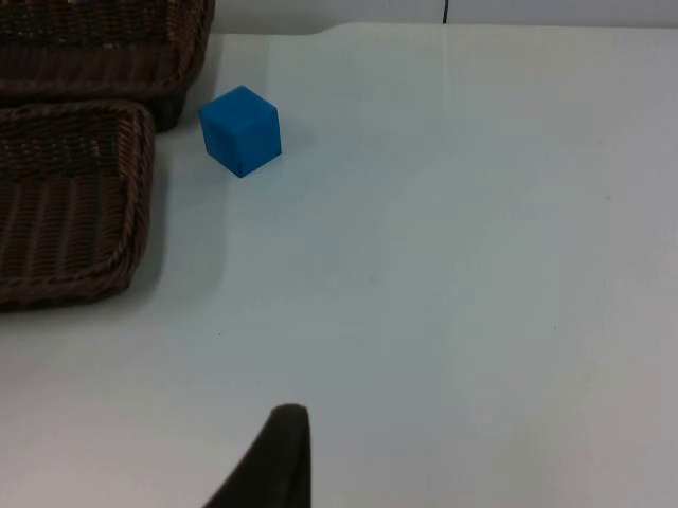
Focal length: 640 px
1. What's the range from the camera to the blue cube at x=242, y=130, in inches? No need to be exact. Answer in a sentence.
Its depth is about 21 inches.
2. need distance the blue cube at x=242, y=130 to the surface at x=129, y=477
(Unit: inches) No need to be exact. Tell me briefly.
roughly 11 inches
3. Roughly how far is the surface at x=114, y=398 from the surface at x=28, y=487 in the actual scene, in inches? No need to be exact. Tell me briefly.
Somewhere around 3 inches.
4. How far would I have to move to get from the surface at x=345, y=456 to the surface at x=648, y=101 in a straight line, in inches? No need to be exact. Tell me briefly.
Best guess: 19 inches.
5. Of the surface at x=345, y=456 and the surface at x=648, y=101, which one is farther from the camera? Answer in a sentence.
I think the surface at x=648, y=101.
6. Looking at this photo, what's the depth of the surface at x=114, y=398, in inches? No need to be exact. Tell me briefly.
Estimated at 17 inches.
